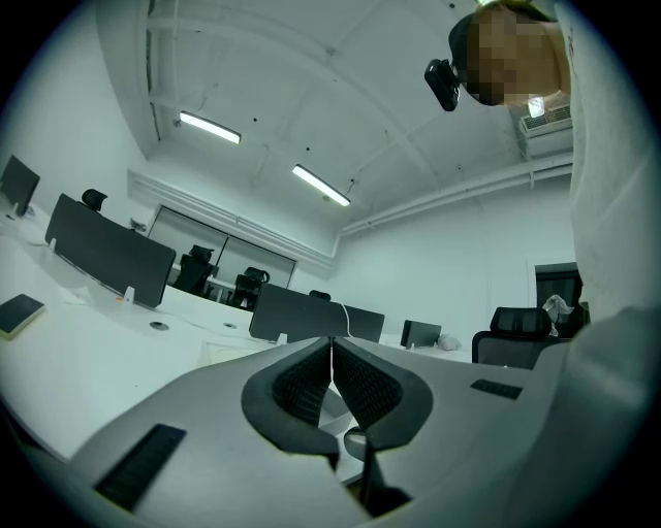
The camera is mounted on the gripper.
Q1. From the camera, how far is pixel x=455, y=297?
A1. Approx. 176.7 centimeters.

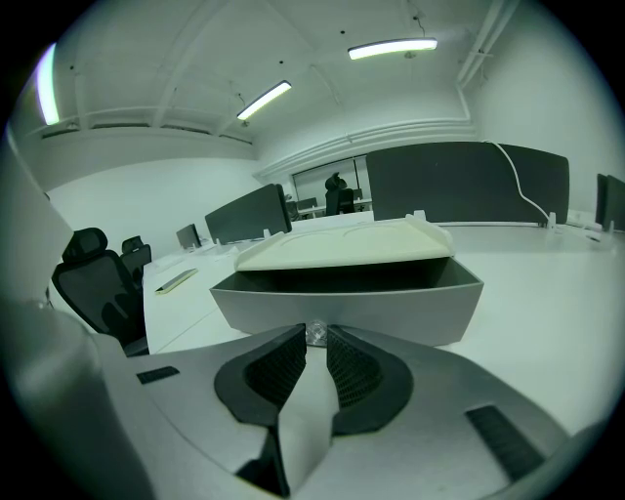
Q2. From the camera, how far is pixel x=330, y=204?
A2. Approx. 159.6 centimeters.

